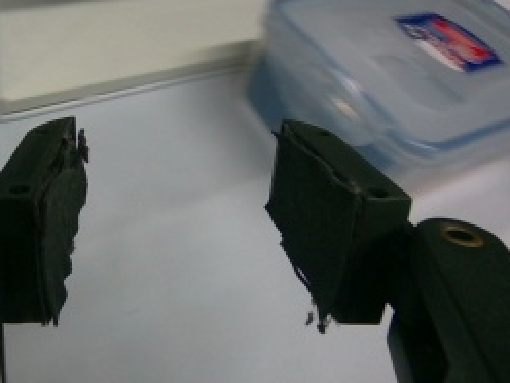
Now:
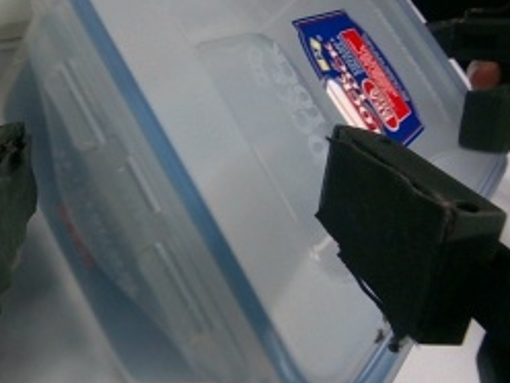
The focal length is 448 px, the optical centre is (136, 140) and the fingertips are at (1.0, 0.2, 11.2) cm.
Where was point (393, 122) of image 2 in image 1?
[473, 59]
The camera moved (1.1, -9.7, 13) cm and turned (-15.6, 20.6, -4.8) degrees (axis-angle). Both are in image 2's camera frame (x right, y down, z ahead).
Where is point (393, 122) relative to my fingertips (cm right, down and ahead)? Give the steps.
Same point in image 1: (473, 59)
Lens distortion: small
Without the rotation = (473, 59) rotated by (15.6, -20.6, 4.8) degrees = (291, -30)
Shift in y = -30 − 122 = -152 px
Pixels from centre = -30 − 140 = -170 px
Depth = (focal length × move down − pixels from centre × move ahead) ÷ shift = (448 × (-9.7) − (-170) × 13) ÷ (-152) = (-4345.6 − (-2210)) ÷ (-152) = -2135.6 ÷ (-152) = 14.0 cm
Right of the camera = (x − centre x) × depth ÷ focal length = (393 − 136) × 14.0 ÷ 448 = 8.0 cm
Down from the camera = (y − centre y) × depth ÷ focal length = (122 − 140) × 14.0 ÷ 448 = -0.6 cm
From the fingertips = (right, down, depth) − fingertips = (8.0, -0.6, 14.0) − (1.0, 0.2, 11.2) = (7.0, -0.8, 2.8) cm
Between the fingers? no
